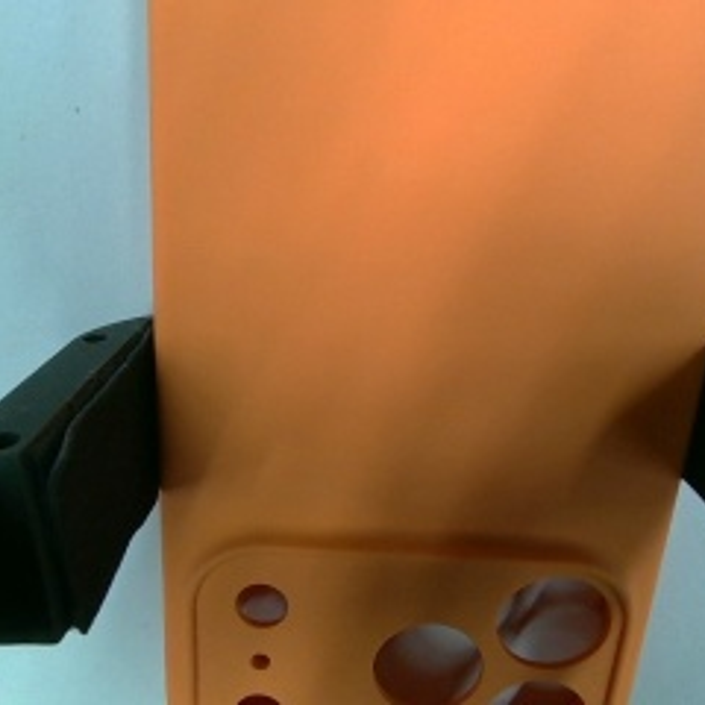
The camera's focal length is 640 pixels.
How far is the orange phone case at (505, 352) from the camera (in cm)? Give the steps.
Physical size ~ 6.9 cm
Opposite edges: (160, 352), (703, 352)
Size in pixels = 703 - 160 = 543 px
Depth = focal length * physical size / size in pixels = 640 * 6.9 / 543 = 8.1 cm
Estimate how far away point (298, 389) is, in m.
0.082
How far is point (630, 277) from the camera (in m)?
0.079
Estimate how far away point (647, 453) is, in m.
0.085
